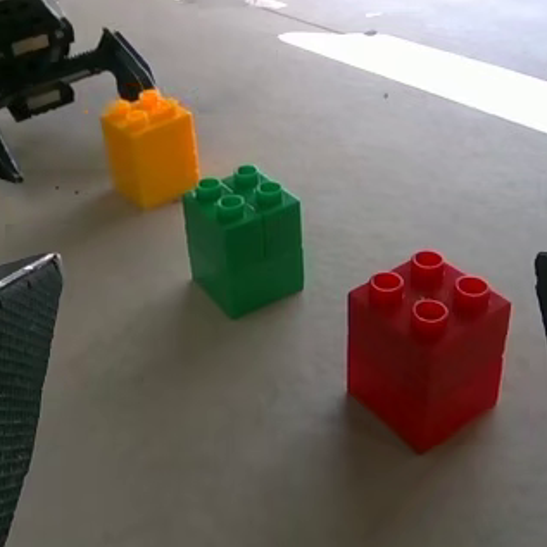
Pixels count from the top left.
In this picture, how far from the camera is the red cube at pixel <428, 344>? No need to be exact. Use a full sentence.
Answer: In camera coordinates, the red cube at pixel <428, 344> has a depth of 16 cm.
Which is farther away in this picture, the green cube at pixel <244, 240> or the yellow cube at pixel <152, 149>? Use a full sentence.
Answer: Between the green cube at pixel <244, 240> and the yellow cube at pixel <152, 149>, the one lying at greater depth is the yellow cube.
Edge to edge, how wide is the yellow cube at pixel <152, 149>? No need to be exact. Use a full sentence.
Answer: Edge to edge, the yellow cube at pixel <152, 149> spans 4 cm.
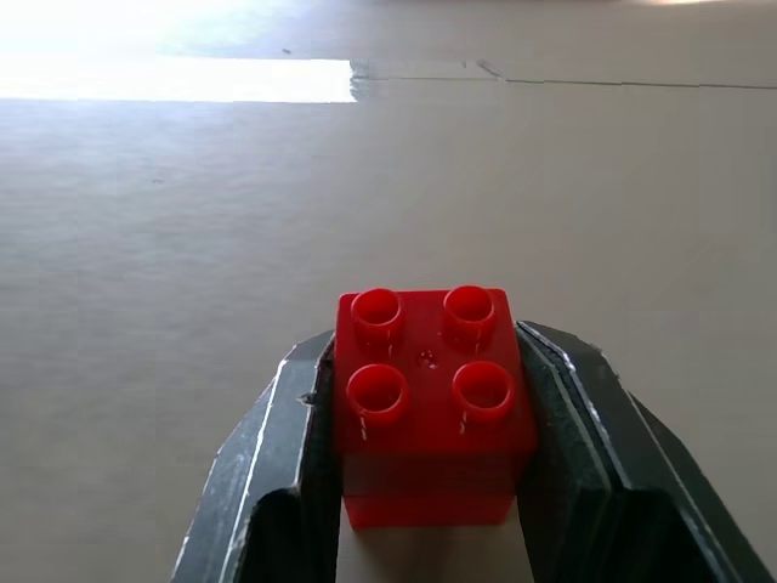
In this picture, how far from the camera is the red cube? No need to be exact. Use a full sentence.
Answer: In camera coordinates, the red cube has a depth of 7 cm.
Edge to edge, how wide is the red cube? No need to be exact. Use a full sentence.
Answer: Edge to edge, the red cube spans 3 cm.
